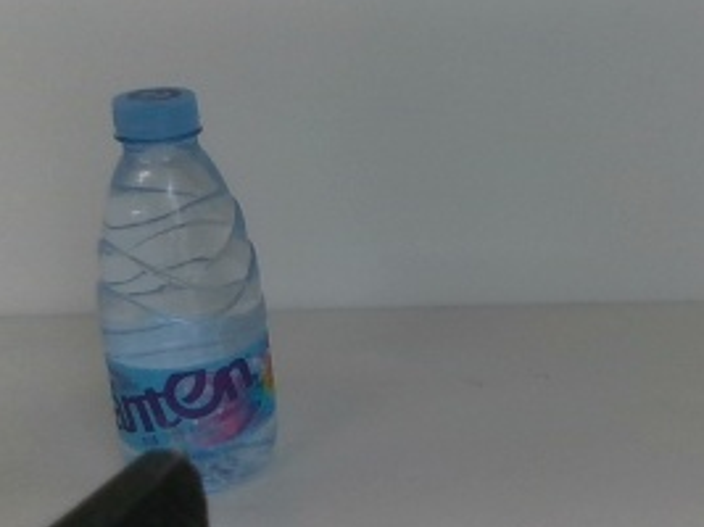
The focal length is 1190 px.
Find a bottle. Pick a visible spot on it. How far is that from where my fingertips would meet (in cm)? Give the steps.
Where the fingertips would meet: pixel (570, 526), depth ~ 11.9 cm
Bottle: pixel (183, 328), depth ~ 46.8 cm
Forward = object depth - fingertip depth = 46.8 - 11.9 = 34.9 cm
Right of the fingertips ~ -13.2 cm
Down from the fingertips ~ 1.5 cm
Total distance = sqrt(forward**2 + right**2 + down**2) = sqrt(34.9**2 + (-13.2)**2 + 1.5**2) = 37.3 cm
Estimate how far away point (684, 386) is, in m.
0.569
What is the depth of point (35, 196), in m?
0.658
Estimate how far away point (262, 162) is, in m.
0.644
